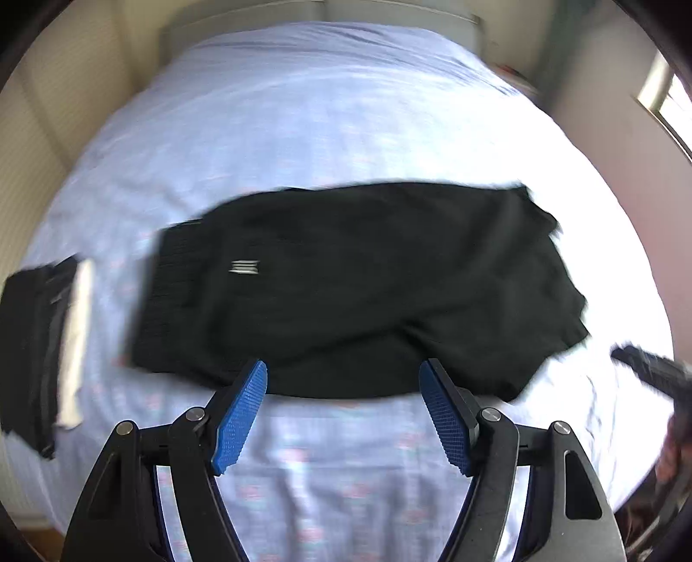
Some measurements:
the point at (360,107) vs the point at (394,483) nearer camera: The point at (394,483).
camera depth of the point at (311,82): 48 centimetres.
line length the point at (286,247) to the point at (408,505): 29 centimetres.
the point at (408,505) depth (from camera): 18 centimetres.
